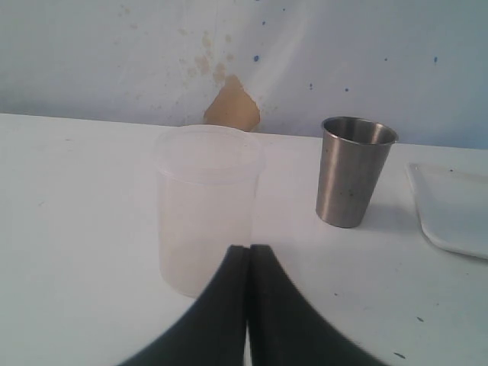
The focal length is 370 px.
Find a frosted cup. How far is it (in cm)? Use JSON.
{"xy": [207, 206], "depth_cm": 29.1}
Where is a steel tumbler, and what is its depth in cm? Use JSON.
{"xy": [354, 171], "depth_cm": 42.5}
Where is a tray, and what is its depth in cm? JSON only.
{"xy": [454, 214], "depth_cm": 51.4}
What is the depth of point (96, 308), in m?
0.33
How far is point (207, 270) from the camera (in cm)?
33.5
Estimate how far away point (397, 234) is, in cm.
47.0
